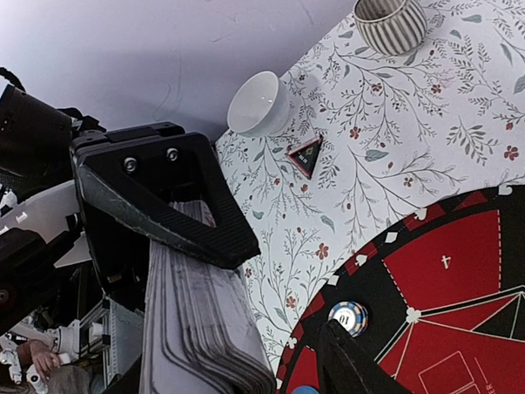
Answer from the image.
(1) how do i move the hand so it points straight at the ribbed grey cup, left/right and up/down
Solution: 178 millimeters to the right and 144 millimeters up in the gripper frame.
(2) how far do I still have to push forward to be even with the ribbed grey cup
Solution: 297 millimeters from the fingertips.
